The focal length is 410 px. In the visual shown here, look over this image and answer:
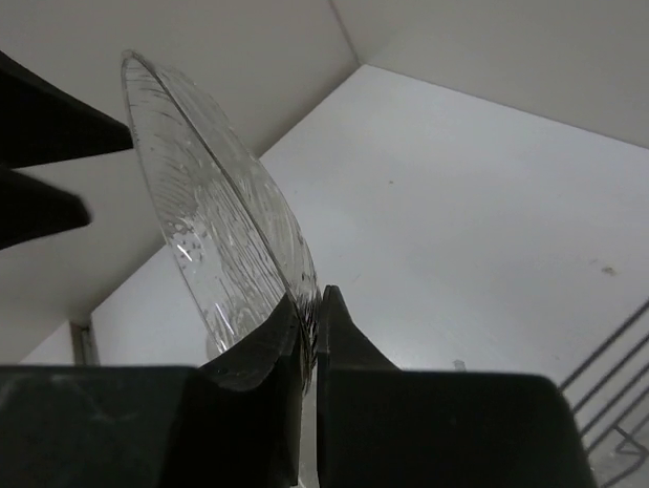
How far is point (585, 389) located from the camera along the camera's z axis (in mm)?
334

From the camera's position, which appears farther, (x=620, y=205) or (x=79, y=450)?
(x=620, y=205)

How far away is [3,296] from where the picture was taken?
684 mm

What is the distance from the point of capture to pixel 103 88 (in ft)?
2.012

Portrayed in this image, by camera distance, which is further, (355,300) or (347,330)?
(355,300)

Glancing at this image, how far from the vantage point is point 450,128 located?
0.582 metres

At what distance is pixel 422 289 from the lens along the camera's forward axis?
18.09 inches

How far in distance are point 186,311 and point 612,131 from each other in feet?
1.977

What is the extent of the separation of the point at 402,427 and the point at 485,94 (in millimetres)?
625

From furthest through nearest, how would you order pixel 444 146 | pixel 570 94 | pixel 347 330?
1. pixel 444 146
2. pixel 570 94
3. pixel 347 330

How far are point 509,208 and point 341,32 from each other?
1.618 ft

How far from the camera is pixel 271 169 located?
736 millimetres

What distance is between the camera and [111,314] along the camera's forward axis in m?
0.718

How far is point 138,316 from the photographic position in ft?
2.221

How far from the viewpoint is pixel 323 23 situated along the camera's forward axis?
733 millimetres

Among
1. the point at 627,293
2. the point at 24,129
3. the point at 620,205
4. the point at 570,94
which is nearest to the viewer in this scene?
the point at 24,129

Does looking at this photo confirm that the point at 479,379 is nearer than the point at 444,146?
Yes

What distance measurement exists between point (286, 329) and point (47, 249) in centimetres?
73.7

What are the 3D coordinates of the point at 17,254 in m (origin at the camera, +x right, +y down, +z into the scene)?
(-0.494, 0.017, 0.663)

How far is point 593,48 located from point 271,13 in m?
0.496

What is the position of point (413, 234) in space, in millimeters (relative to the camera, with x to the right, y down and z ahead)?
(110, -12, 507)

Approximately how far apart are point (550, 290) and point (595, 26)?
249 millimetres

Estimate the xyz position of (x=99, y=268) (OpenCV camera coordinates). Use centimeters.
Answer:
(-40.6, 4.3, 74.3)
